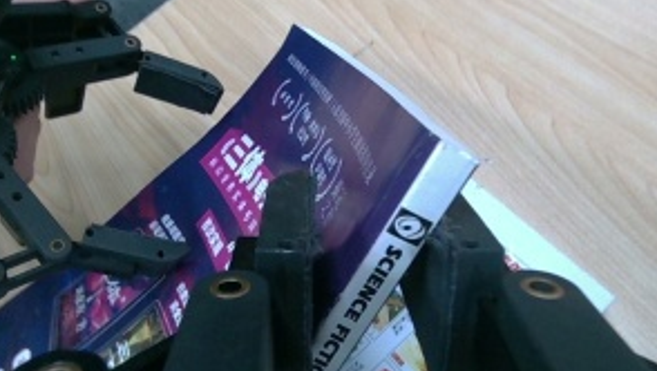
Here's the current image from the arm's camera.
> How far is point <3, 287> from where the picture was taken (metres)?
0.161 metres
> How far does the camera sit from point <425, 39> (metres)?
0.291 metres
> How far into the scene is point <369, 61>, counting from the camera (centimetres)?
29.3 centimetres
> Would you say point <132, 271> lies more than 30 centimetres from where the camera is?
no
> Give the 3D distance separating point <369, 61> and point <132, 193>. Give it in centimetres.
16.4 centimetres
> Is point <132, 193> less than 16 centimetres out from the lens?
no
